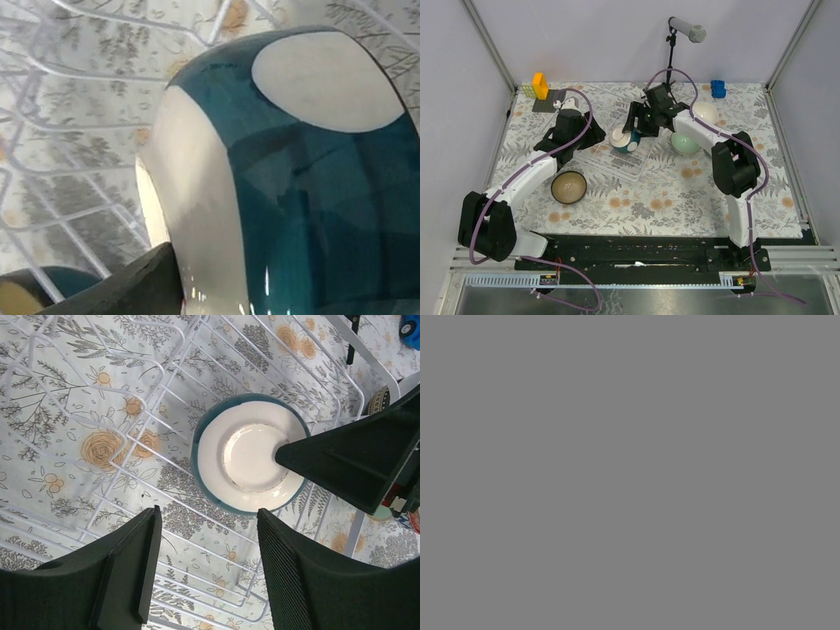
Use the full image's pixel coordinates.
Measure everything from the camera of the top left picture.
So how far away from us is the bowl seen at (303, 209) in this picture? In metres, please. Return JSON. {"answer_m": 0.122}
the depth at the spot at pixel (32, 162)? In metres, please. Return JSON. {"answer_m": 0.443}
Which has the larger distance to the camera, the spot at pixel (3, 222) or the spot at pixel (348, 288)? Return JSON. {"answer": "spot at pixel (3, 222)"}
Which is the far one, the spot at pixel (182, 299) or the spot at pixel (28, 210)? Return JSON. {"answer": "spot at pixel (28, 210)"}
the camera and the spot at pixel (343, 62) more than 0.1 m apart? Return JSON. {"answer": true}
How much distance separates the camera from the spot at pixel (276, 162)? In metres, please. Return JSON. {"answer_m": 0.125}
